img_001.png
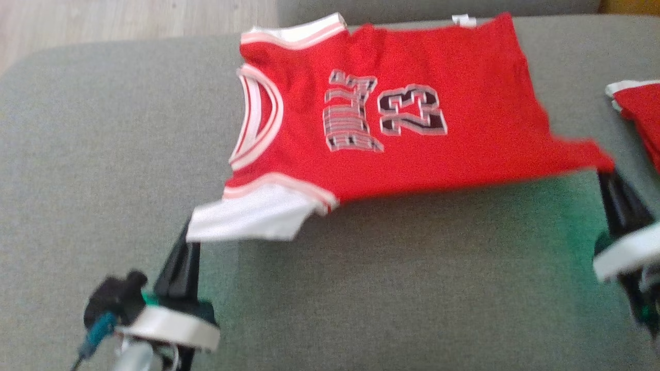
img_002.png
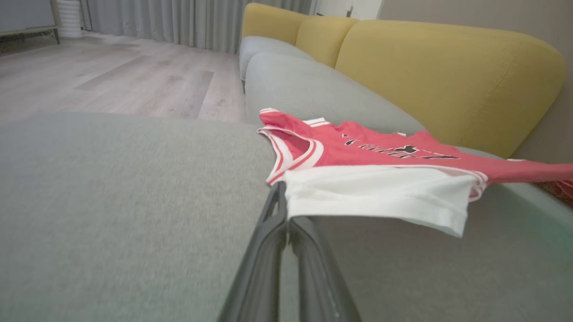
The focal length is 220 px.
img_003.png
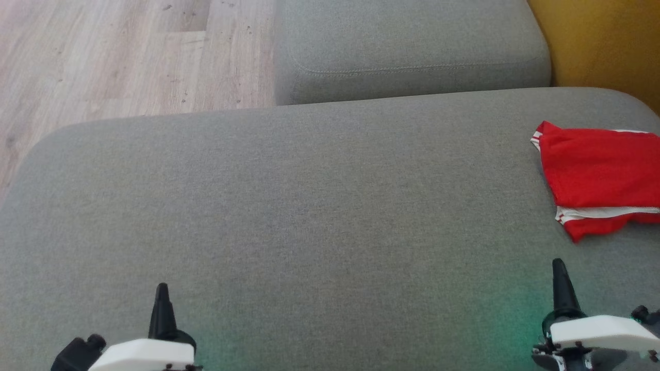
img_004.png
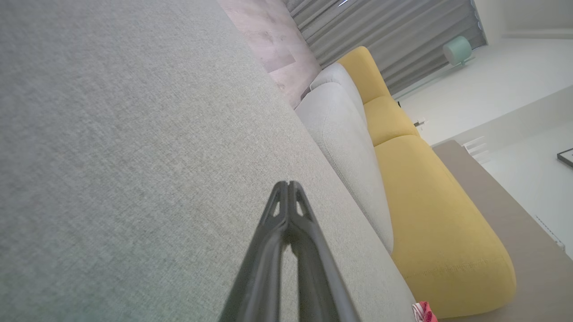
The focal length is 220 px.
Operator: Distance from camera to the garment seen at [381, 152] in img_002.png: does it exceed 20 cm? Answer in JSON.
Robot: {"answer": true}
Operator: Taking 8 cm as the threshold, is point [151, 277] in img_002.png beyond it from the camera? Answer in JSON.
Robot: {"answer": true}
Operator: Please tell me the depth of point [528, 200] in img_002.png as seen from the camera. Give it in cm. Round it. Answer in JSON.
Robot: {"answer_cm": 34}
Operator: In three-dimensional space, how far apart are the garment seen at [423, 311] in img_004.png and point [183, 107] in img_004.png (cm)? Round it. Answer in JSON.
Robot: {"answer_cm": 63}
